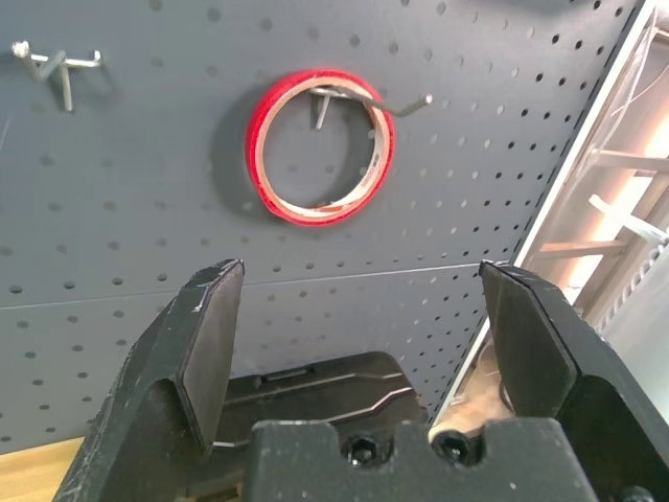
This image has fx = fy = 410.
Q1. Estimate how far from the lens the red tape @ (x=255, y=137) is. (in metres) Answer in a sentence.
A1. The red tape @ (x=255, y=137) sits 0.224 metres from the camera.

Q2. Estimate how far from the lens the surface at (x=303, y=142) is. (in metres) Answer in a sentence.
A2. The surface at (x=303, y=142) sits 0.249 metres from the camera.

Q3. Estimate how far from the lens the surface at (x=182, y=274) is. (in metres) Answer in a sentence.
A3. The surface at (x=182, y=274) sits 0.263 metres from the camera.

